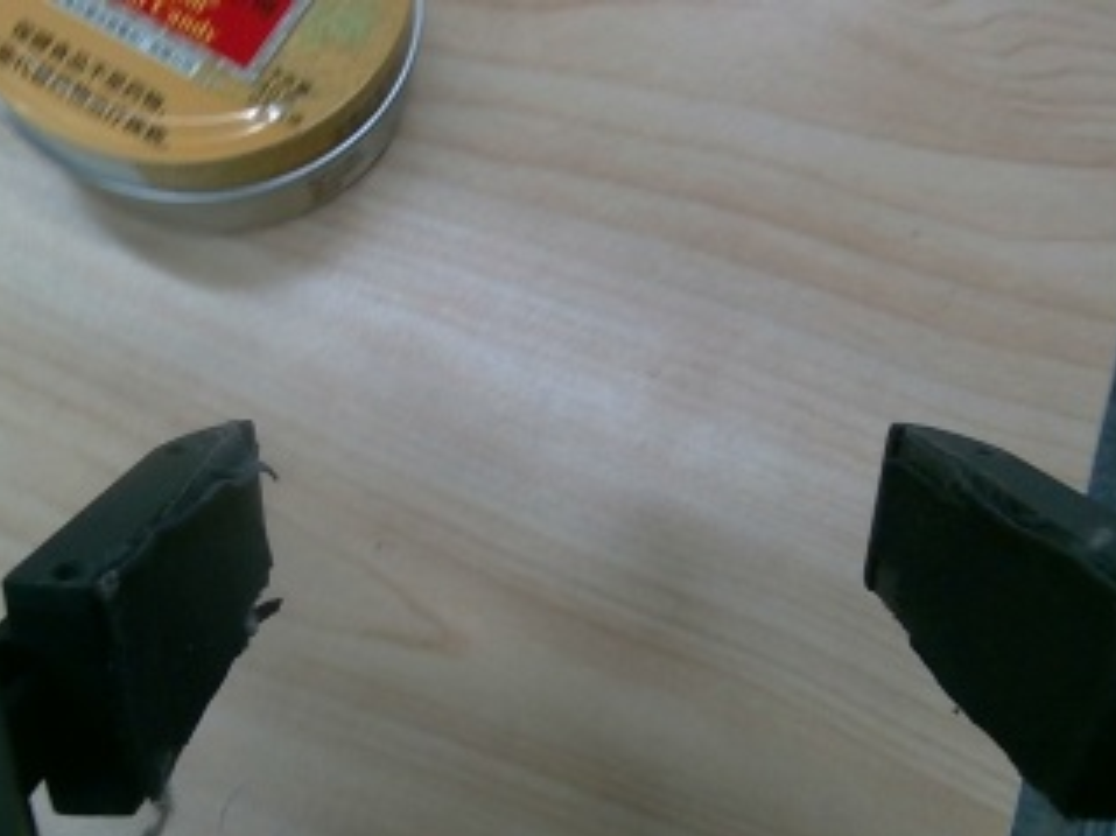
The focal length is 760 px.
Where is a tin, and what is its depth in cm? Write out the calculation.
Pixel: (197, 89)
Endpoints: (1, 115), (400, 115)
Size in pixels = 400 - 1 = 399 px
True size: about 5.7 cm
Distance from the camera = focal length * true size / size in pixels = 760 * 5.7 / 399 = 10.9 cm
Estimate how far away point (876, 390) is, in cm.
13.8
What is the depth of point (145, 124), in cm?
10.6
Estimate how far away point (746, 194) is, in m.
0.142
